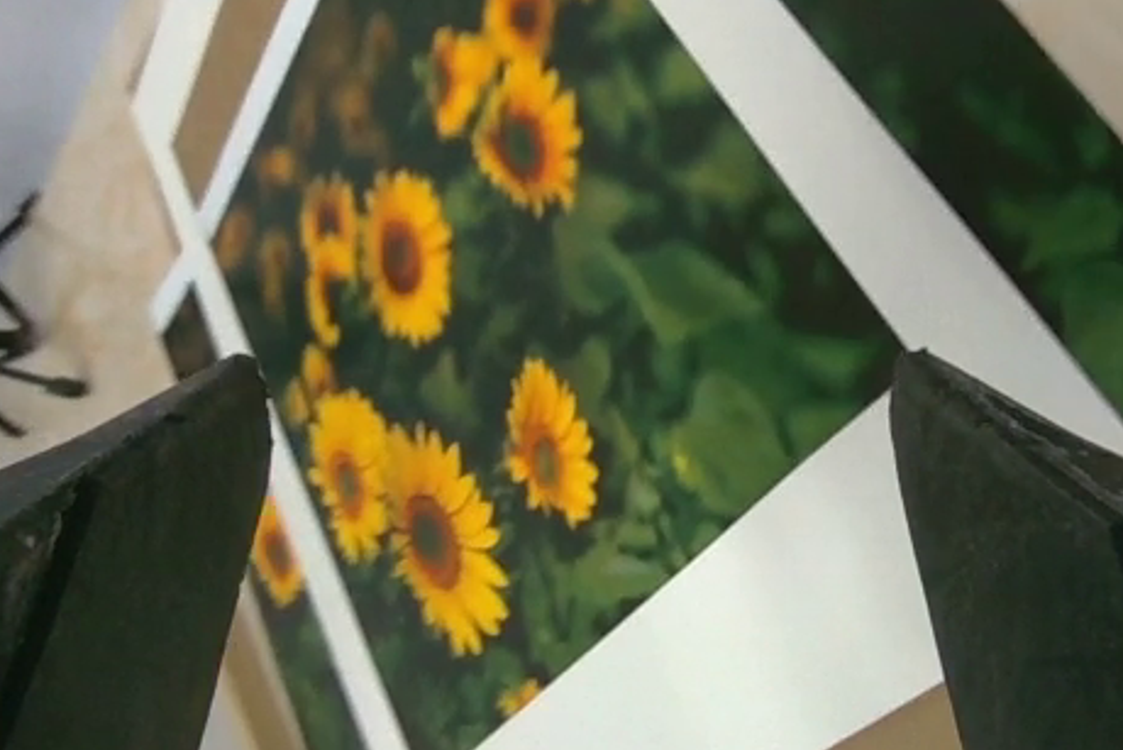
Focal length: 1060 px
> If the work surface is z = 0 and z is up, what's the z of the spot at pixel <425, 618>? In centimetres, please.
~0 cm
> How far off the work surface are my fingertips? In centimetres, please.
~9 cm
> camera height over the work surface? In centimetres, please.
~19 cm
